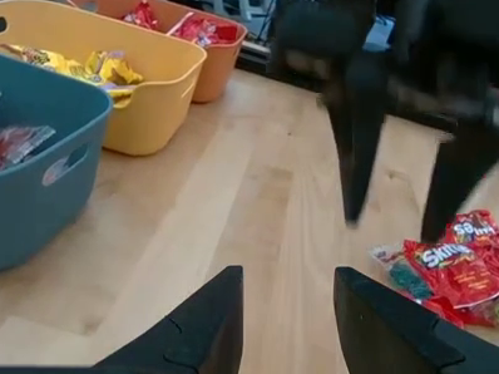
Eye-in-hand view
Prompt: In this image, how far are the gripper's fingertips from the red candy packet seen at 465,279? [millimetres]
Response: 249 mm.

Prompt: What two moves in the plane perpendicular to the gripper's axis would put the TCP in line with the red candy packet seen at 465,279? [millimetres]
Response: Right by 147 mm, then down by 97 mm.

